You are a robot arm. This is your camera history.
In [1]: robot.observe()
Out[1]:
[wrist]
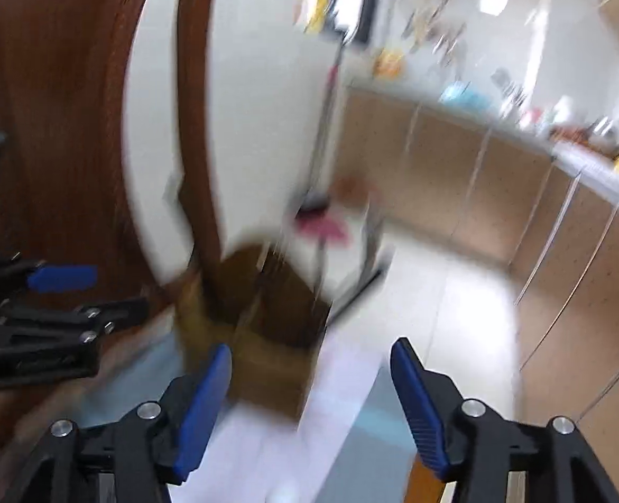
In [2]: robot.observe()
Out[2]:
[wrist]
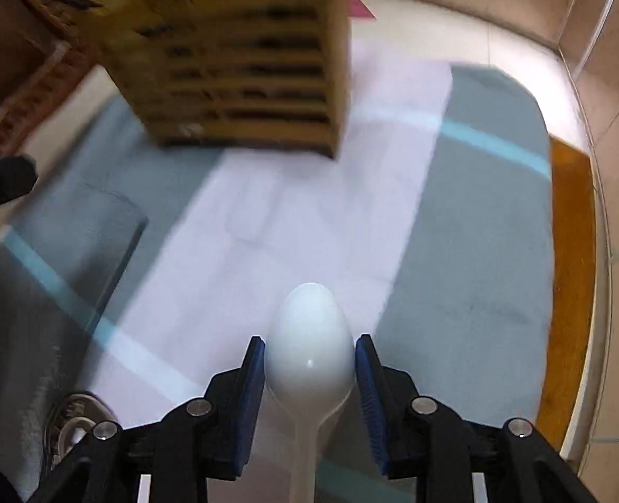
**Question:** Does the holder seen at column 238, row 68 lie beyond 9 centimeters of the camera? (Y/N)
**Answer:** Y

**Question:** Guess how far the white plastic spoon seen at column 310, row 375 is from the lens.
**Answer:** I'd estimate 11.6 centimeters.

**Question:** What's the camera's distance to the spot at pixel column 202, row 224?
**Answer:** The depth is 19.8 centimeters.

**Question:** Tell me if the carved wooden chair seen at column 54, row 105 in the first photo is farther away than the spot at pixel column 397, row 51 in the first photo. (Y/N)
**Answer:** N

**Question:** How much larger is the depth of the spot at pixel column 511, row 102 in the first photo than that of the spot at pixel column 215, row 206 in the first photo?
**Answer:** Close to 95.5 centimeters.

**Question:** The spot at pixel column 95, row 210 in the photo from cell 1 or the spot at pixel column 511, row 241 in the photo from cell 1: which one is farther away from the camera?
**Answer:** That's the spot at pixel column 511, row 241 in the photo from cell 1.

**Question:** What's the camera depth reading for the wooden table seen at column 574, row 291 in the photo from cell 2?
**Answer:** It's roughly 15.4 centimeters from the lens.

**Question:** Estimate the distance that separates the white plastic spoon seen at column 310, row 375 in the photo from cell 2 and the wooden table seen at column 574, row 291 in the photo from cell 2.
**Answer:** About 17.3 centimeters.

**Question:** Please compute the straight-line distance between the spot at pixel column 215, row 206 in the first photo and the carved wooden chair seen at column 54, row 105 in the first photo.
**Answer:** Close to 26.4 centimeters.

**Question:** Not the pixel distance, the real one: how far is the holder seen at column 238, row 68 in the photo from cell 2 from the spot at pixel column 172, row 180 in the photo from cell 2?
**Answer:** Looks like 10.9 centimeters.

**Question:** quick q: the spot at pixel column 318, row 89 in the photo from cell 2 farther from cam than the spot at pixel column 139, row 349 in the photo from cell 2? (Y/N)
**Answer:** N

